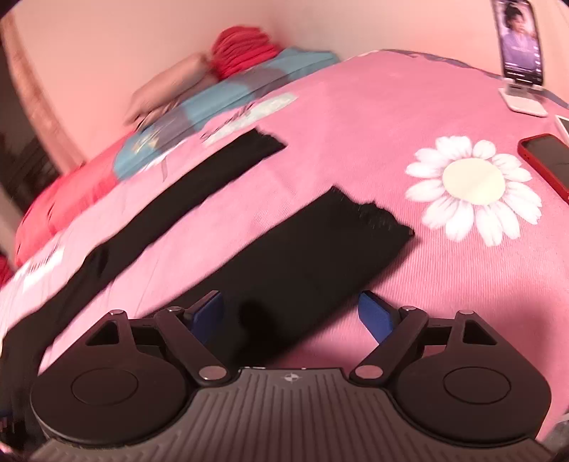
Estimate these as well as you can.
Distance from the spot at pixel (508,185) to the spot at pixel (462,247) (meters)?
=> Approx. 0.084 m
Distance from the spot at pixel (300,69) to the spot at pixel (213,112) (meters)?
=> Approx. 0.387 m
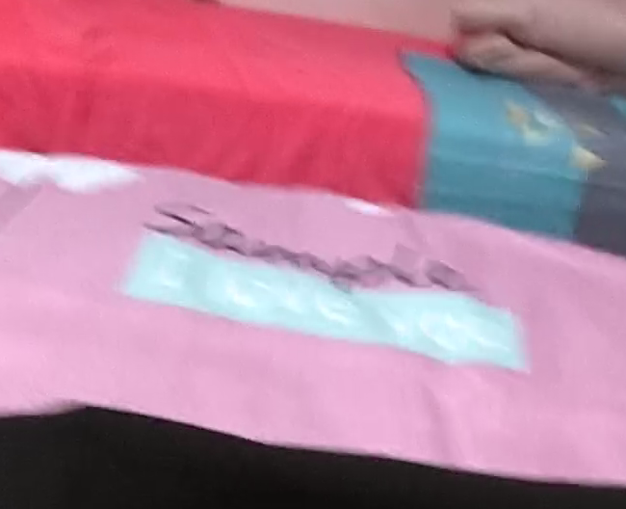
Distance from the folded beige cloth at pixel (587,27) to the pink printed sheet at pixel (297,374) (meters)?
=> Approx. 1.011 m
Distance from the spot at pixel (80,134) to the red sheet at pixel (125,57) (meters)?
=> Approx. 0.115 m
